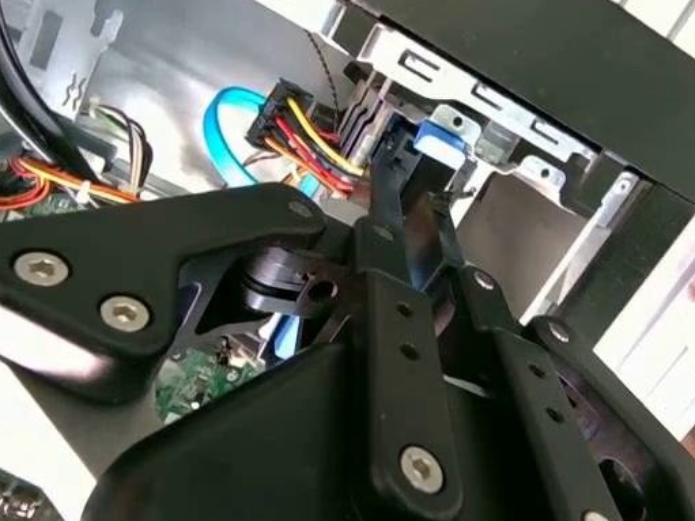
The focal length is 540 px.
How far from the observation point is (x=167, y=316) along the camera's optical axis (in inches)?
2.93

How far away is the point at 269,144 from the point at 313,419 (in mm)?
126

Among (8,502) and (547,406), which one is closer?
(547,406)

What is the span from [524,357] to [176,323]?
0.198 feet

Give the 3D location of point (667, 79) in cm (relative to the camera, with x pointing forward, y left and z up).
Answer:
(15.6, -9.6, 5.4)

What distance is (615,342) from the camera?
1.306ft

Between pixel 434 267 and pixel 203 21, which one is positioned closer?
pixel 434 267

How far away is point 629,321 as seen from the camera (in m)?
0.392

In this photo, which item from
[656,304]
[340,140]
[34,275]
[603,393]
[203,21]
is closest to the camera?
[34,275]

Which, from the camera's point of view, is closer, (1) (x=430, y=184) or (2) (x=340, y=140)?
(1) (x=430, y=184)

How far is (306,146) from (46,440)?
0.418 ft

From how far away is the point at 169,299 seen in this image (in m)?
0.077

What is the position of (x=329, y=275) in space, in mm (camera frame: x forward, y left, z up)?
(117, 4, -3)

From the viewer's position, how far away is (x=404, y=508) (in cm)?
6.0

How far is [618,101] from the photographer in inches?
6.19

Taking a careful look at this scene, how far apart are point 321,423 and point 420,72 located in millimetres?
116

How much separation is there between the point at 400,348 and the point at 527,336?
0.147 feet

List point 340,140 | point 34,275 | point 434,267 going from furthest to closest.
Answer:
1. point 340,140
2. point 434,267
3. point 34,275

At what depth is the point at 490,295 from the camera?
12.1 centimetres

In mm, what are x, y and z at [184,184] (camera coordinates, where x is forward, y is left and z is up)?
(337, 102, 48)

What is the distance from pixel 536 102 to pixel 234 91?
0.350 ft

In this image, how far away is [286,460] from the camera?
6.6 centimetres

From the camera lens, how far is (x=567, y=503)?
0.222ft
